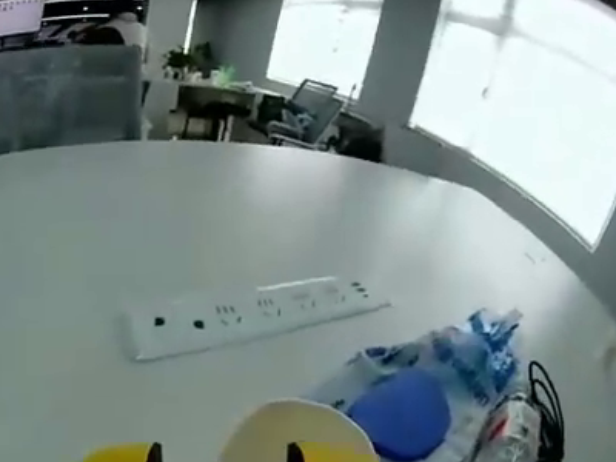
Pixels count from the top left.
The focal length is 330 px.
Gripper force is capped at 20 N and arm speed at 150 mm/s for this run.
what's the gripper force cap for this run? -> The gripper force cap is 20 N.
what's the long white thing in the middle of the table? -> It's a power strip with several sockets.
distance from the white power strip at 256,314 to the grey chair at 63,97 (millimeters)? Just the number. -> 799
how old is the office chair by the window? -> Can't tell from the photo.
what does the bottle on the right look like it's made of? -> It looks like clear plastic.
